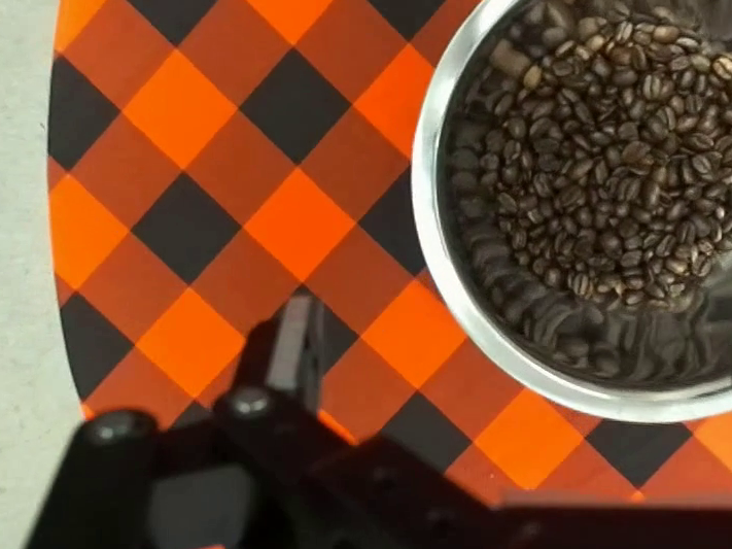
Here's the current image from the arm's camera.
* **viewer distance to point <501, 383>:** 383 millimeters
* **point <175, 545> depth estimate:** 113 millimeters
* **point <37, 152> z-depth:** 1074 millimeters
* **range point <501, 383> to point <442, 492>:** 299 millimeters
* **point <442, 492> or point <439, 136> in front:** Point <442, 492>
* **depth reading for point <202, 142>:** 367 millimeters
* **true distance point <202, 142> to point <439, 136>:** 133 millimeters
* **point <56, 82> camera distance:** 363 millimeters
